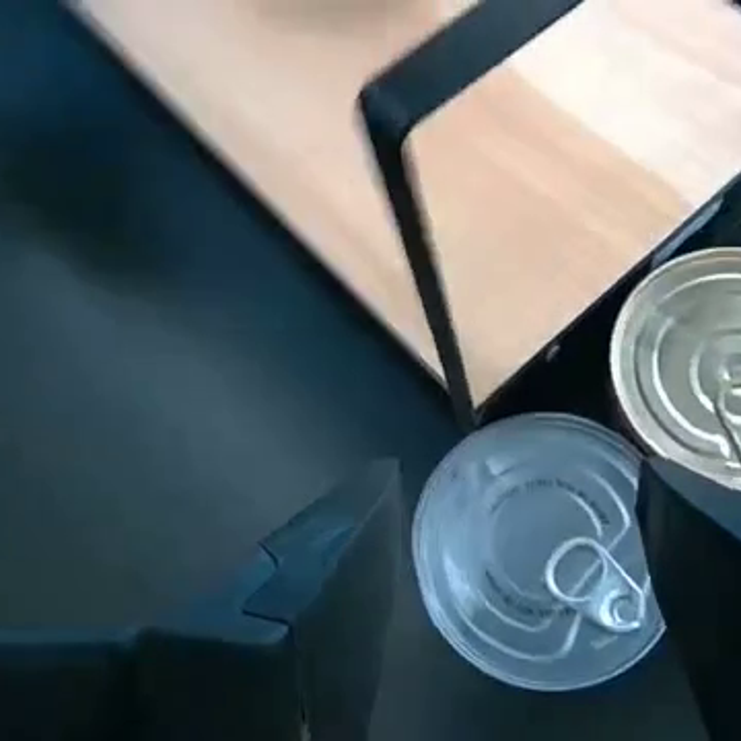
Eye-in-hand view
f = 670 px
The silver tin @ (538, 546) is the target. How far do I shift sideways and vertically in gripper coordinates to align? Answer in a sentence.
The in-plane displacement from the gripper axis to the silver tin @ (538, 546) amounts to 12 mm right and 72 mm down.

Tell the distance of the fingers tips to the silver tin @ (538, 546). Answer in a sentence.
The silver tin @ (538, 546) sits 112 mm from the gripper's fingertips.

